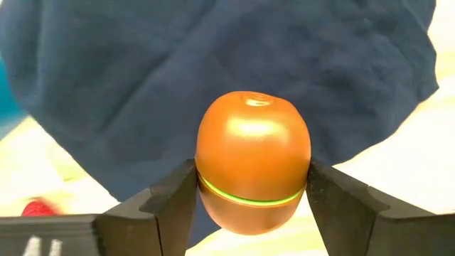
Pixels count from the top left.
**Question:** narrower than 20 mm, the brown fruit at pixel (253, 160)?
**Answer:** nope

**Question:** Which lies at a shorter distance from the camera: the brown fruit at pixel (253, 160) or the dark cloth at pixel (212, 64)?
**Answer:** the brown fruit

